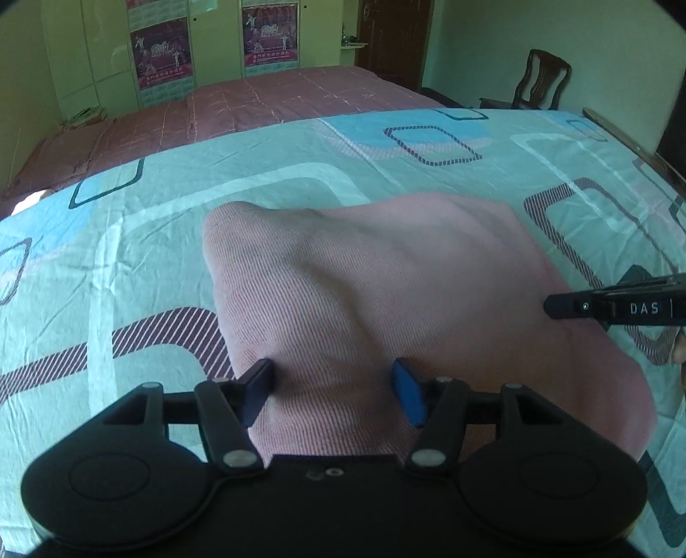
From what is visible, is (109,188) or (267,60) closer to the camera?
(109,188)

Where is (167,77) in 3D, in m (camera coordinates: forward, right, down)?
(1.545, -1.116, -1.417)

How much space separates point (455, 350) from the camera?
15.9 centimetres

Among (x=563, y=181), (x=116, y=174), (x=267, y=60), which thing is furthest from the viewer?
(x=267, y=60)

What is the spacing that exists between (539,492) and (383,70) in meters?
3.322

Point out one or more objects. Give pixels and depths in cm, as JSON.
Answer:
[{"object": "posters", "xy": [270, 33], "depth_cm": 160.9}, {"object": "pink garment", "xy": [386, 292], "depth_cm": 17.2}, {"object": "patterned sheet", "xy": [129, 223], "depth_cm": 25.6}]

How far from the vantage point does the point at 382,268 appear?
0.182 meters

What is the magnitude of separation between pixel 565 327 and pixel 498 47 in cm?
294.7

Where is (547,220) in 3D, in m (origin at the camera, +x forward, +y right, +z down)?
(0.297, 0.237, -0.081)

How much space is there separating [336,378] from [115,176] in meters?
0.375

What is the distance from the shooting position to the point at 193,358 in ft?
0.598

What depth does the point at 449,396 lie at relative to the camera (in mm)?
90

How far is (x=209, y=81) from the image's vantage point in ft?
5.577

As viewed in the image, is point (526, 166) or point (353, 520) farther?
point (526, 166)

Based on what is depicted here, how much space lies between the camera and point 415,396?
110 millimetres

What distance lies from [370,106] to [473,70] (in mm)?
2125

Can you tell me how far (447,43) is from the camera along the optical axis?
2.303 m

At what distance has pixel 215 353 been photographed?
18.6 centimetres
